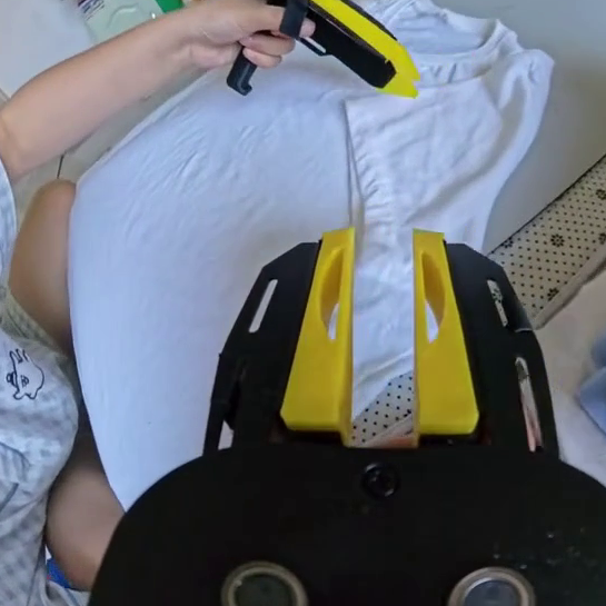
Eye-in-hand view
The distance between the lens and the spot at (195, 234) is 54 cm.
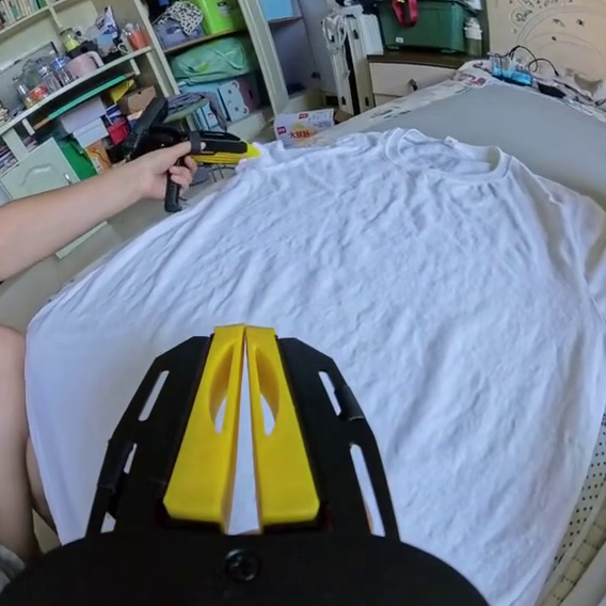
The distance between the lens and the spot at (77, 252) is 228 cm.
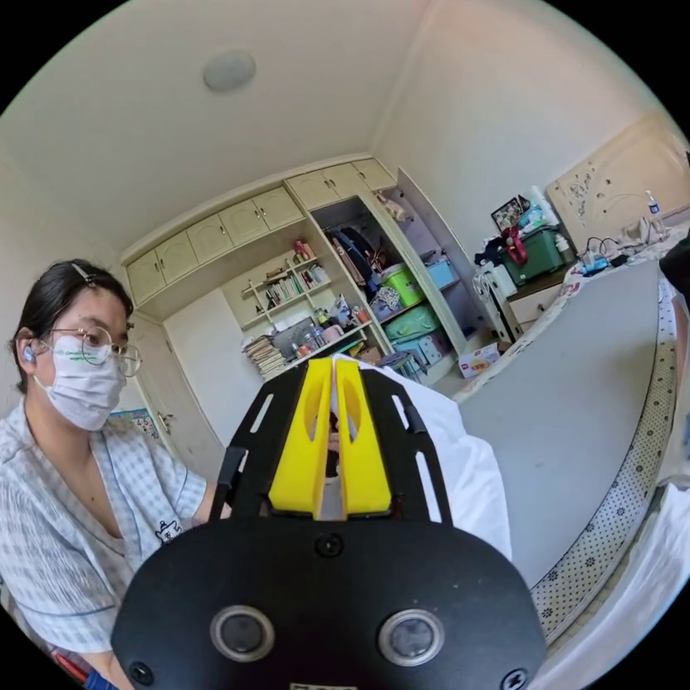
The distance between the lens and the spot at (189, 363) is 370 cm.
